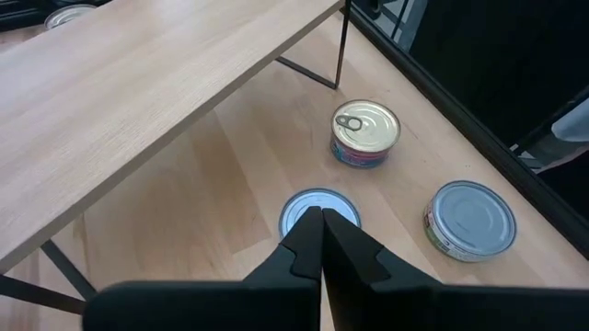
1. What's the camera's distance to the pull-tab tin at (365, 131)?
360 mm
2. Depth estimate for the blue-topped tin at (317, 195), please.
322 mm
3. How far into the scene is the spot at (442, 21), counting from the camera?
1355 mm
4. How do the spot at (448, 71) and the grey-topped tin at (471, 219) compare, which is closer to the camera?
the grey-topped tin at (471, 219)
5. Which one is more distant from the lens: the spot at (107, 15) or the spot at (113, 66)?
the spot at (107, 15)
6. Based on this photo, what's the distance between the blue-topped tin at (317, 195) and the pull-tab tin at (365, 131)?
102 mm
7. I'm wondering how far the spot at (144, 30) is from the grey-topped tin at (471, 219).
382 mm
